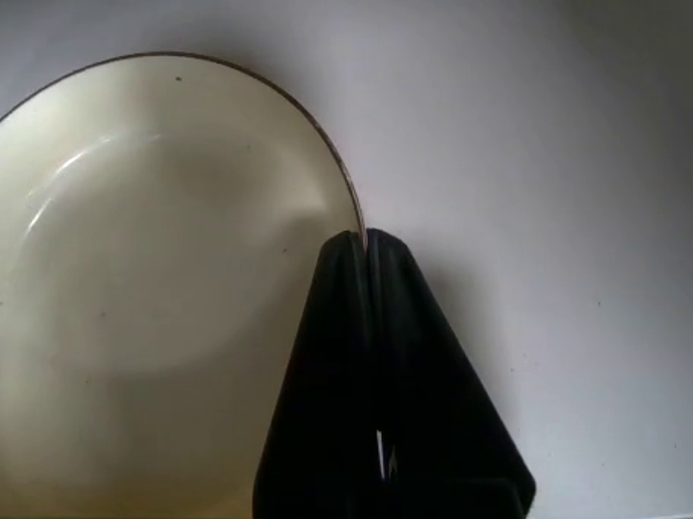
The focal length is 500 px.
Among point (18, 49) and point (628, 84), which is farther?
point (18, 49)

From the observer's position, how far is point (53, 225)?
0.177 m

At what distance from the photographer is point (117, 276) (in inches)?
6.91

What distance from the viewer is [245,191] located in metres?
0.171

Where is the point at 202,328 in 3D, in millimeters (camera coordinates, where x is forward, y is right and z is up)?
(171, -51, -24)

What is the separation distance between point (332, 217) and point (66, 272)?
0.101 meters

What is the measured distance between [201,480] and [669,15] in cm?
21.7

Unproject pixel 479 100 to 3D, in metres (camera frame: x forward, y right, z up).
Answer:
(0.170, 0.045, 0.054)

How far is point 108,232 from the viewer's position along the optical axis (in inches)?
6.97

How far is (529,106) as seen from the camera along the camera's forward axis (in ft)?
0.548

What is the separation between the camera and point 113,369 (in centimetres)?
17.1

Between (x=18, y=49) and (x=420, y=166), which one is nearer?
(x=420, y=166)

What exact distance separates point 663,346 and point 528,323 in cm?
3.7

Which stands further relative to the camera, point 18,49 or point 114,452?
point 18,49

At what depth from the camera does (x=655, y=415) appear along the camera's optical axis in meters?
0.140

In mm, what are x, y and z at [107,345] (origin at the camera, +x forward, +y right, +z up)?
(173, -86, -31)

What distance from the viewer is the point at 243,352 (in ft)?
0.553

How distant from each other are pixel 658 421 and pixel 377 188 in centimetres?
10.5

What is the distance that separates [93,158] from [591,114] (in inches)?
6.84

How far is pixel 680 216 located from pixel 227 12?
0.182 m

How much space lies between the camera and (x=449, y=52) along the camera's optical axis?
0.583ft
